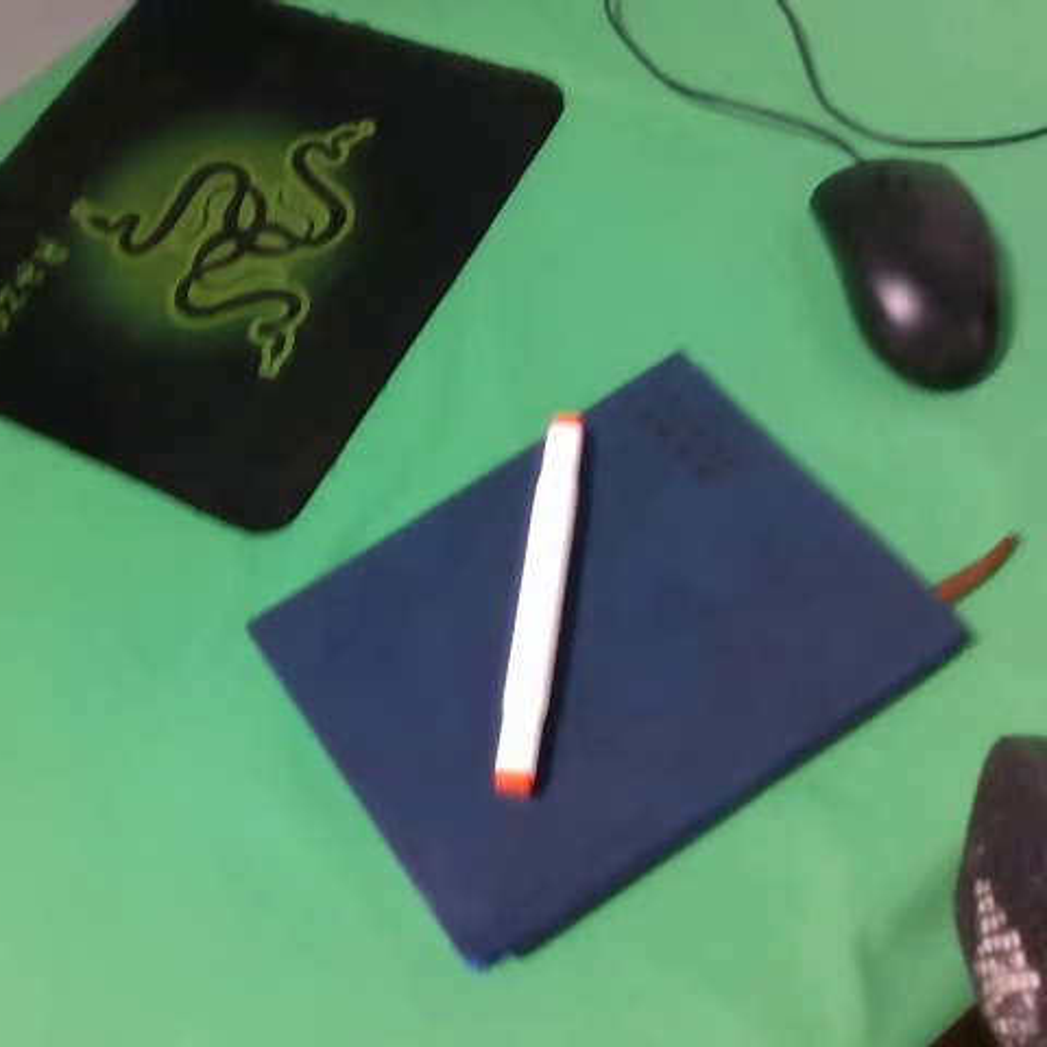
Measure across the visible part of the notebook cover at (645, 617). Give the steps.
Physical size ≈ 20.8 cm
Opposite edges: (364, 803), (829, 497)
Size in pixels = √((829 − 364)² + (803 − 497)²) = 557 px
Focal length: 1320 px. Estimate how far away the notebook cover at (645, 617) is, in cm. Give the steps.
Distance from the camera = focal length × physical size ÷ size in pixels = 1320 × 20.8 ÷ 557 = 49.3 cm
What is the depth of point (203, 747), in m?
0.503
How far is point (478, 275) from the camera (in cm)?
59.4
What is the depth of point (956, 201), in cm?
53.0
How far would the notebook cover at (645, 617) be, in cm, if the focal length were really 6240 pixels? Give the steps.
Distance from the camera = focal length × physical size ÷ size in pixels = 6240 × 20.8 ÷ 557 = 233.0 cm
